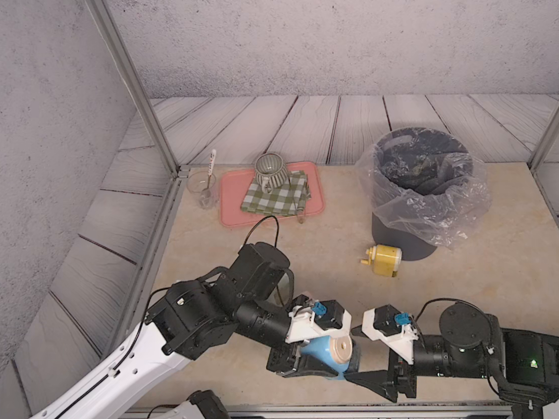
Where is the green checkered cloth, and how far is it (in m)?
(292, 198), 1.132 m
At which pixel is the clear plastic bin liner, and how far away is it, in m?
(423, 178), 0.991 m
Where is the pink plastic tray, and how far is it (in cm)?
(235, 183), 118.8 cm
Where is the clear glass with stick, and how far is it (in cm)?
(203, 182), 112.6 cm
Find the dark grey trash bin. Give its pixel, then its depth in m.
(420, 175), 0.974 m
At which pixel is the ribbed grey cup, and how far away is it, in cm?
(271, 174), 111.2 cm
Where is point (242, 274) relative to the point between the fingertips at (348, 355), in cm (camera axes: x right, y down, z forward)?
-14.1, -14.9, -10.7
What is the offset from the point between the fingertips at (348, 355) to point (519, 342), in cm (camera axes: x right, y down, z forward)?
22.3, -5.6, -9.0
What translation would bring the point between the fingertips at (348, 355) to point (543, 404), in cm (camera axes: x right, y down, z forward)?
23.8, 0.9, -12.1
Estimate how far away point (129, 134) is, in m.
1.022
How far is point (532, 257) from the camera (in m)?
1.022
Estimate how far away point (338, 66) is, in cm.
101.7
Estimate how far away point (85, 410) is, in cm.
40.4
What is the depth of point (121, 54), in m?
0.950
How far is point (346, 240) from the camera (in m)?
1.053
